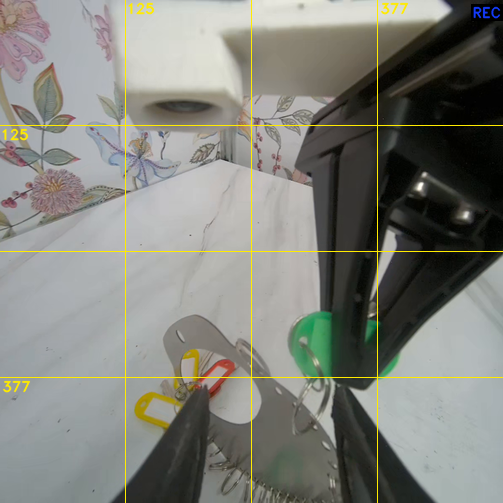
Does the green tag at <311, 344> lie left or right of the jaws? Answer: right
